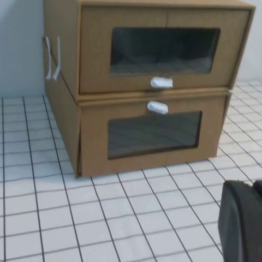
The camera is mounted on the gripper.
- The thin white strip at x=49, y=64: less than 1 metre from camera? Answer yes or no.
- Yes
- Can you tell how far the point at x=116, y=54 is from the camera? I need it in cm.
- Looks like 48.3 centimetres.
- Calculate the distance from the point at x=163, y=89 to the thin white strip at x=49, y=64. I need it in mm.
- 256 millimetres
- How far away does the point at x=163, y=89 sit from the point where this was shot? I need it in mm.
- It's 544 millimetres away.
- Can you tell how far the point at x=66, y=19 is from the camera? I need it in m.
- Depth: 0.499 metres.
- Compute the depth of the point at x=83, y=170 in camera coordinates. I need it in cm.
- The camera is 53.8 centimetres from the point at x=83, y=170.
